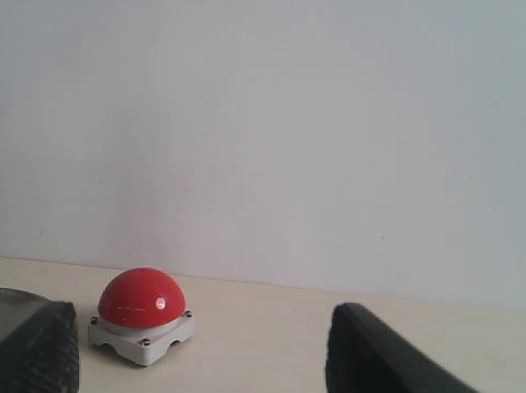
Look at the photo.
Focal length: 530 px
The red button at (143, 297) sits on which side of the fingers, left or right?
I'd say left.
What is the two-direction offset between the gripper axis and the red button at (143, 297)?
It's 0.054 m left and 0.207 m down.
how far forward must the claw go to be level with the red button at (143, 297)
Estimated 0.358 m.
